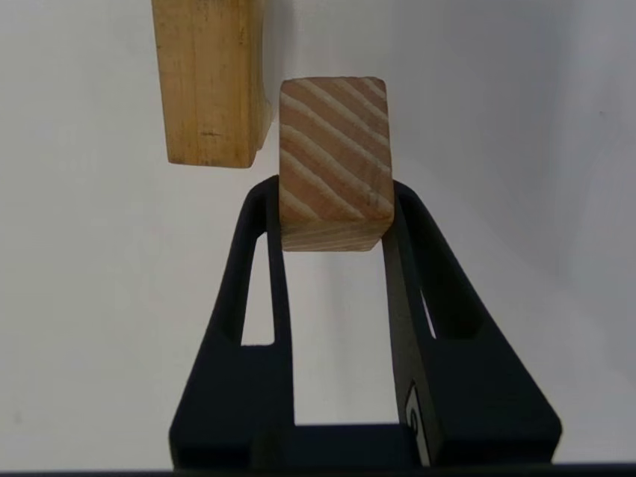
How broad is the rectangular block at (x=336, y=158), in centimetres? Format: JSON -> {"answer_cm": 2.5}
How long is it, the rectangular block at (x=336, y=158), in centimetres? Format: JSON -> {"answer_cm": 4.2}
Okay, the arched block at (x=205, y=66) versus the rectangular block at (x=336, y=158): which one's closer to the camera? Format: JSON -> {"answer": "rectangular block"}
